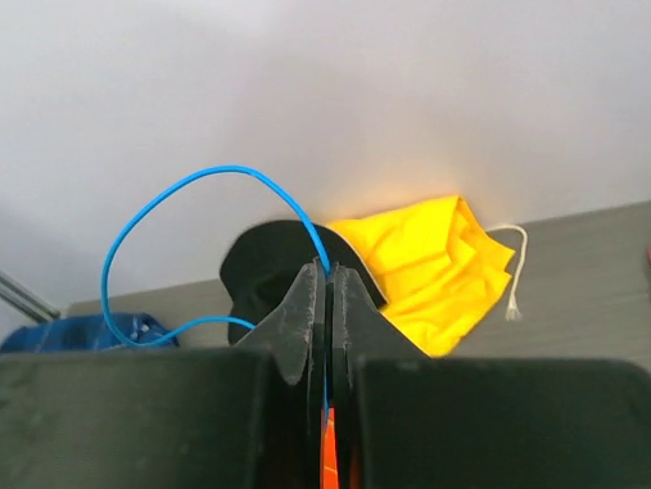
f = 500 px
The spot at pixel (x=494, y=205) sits 27.8 inches from the camera.
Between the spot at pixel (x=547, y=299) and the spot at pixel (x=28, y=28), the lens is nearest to the spot at pixel (x=28, y=28).
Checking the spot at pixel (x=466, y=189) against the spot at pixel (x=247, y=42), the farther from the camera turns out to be the spot at pixel (x=466, y=189).
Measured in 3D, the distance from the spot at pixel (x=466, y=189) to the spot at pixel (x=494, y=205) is 2.2 inches.
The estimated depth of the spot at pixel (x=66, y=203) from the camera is 29.1 inches.
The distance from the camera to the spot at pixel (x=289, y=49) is 20.7 inches.
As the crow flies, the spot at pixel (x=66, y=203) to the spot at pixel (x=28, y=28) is 11.1 inches.
